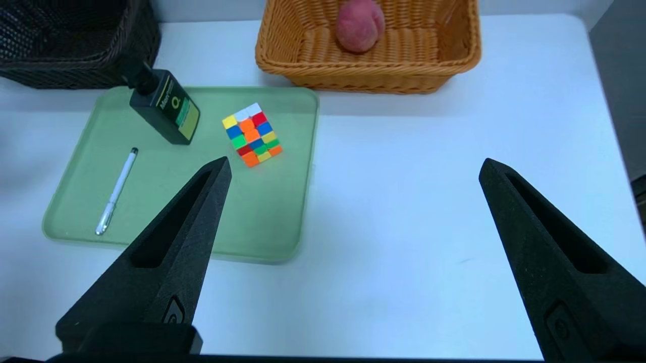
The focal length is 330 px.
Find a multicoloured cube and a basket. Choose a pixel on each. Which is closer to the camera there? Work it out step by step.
Multicoloured cube: pixel (250, 131), depth ~ 42.9 cm
Basket: pixel (427, 48), depth ~ 51.0 cm
Comparison: 42.9 < 51.0
Answer: multicoloured cube
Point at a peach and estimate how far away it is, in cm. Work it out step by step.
Location: (360, 20)
Edges: (336, 26), (384, 26)
Span in the image = 384 - 336 = 48 px
Real span ~ 7.2 cm
Depth = focal length * real span / span in the image = 330 * 7.2 / 48 = 49.5 cm
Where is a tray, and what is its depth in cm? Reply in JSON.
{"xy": [259, 230], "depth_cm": 43.3}
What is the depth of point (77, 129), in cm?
54.1
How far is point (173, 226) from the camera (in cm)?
8.7
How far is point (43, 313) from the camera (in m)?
0.422
